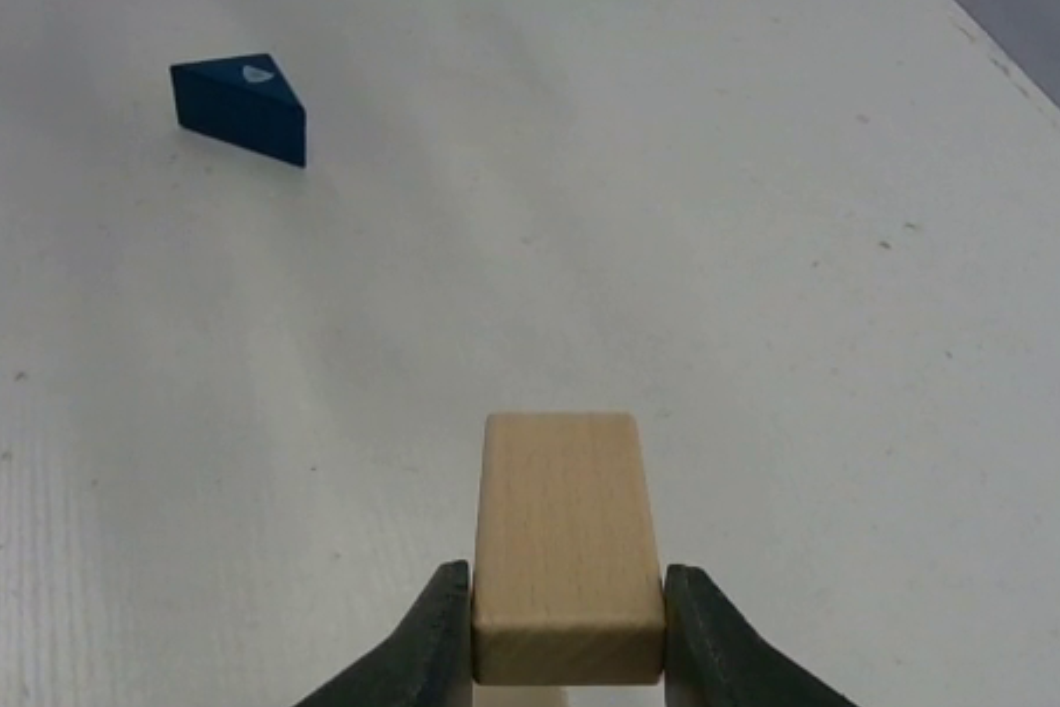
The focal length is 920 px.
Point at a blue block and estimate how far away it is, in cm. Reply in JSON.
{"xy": [237, 101], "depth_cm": 37.1}
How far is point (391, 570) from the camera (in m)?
0.288
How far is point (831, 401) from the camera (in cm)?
38.0
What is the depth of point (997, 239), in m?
0.481
